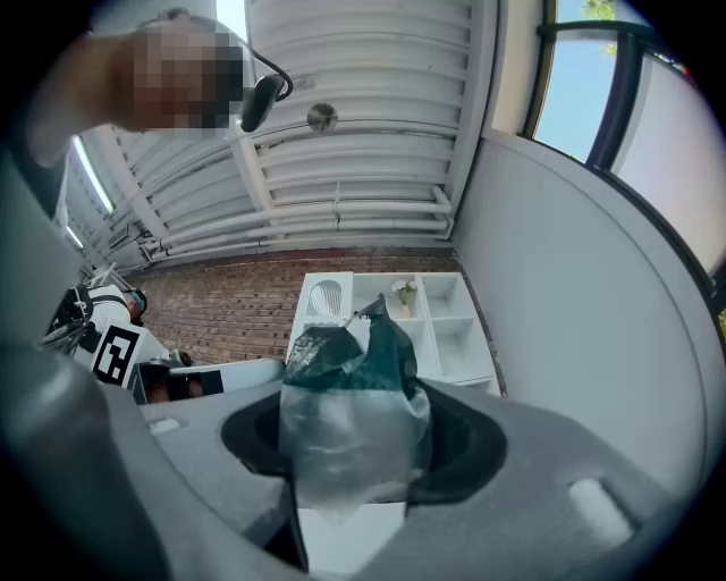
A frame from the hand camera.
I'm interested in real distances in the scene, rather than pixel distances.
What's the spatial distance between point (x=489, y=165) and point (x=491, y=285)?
approximately 94.8 cm
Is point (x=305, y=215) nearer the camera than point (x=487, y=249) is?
no
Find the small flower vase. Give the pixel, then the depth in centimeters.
(x=403, y=296), 103.3 cm
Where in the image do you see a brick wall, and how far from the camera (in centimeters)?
(x=216, y=305), 134.4 cm
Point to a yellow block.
not visible
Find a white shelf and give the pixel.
(x=454, y=330)
